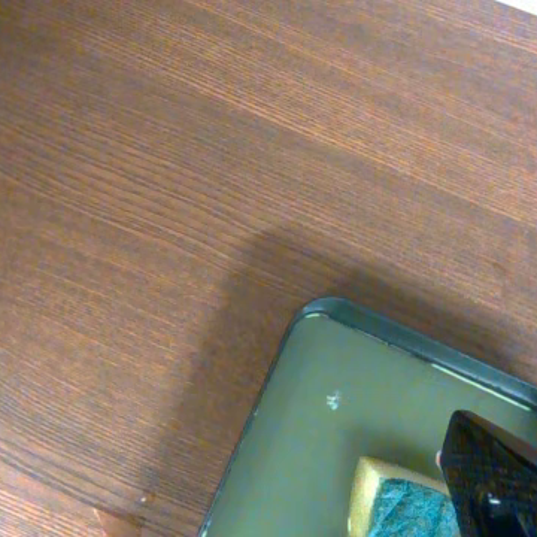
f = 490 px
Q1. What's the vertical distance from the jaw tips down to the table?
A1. 20.7 cm

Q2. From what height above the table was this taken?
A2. 30.6 cm

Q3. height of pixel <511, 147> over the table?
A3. 0.0 cm

